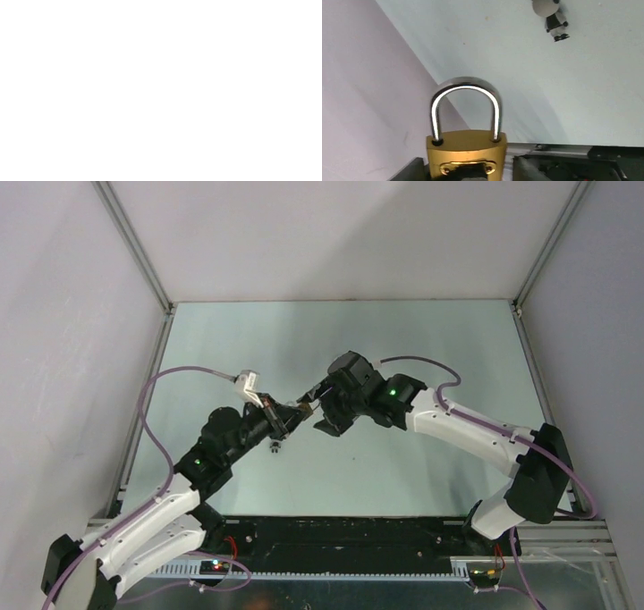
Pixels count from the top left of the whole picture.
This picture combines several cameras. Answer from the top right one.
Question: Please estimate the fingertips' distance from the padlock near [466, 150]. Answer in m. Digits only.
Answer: 0.02

